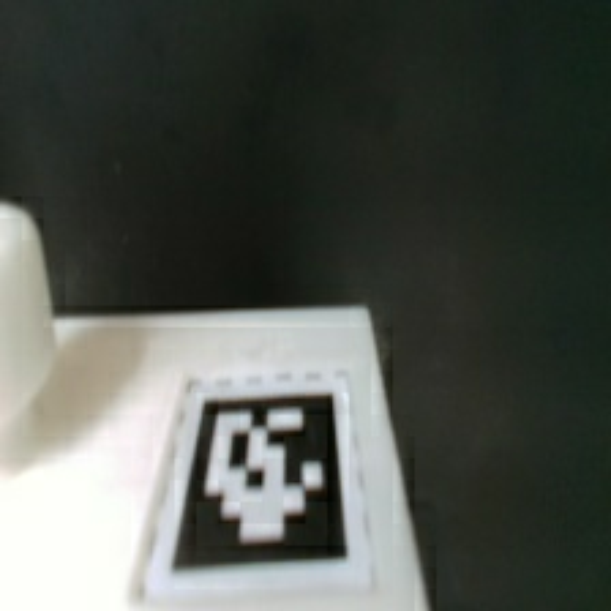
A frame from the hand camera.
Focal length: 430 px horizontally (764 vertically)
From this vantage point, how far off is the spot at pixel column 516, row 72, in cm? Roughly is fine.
Roughly 12 centimeters from the viewpoint.
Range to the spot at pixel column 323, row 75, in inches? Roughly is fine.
The depth is 5 inches.
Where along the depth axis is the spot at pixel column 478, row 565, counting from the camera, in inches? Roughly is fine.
The camera is 6 inches from the spot at pixel column 478, row 565.
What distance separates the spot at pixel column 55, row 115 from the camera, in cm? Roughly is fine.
Estimated at 12 centimeters.
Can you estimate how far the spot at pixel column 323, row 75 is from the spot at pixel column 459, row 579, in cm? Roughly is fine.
Estimated: 12 centimeters.
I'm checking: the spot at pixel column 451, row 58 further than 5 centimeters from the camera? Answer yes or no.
yes
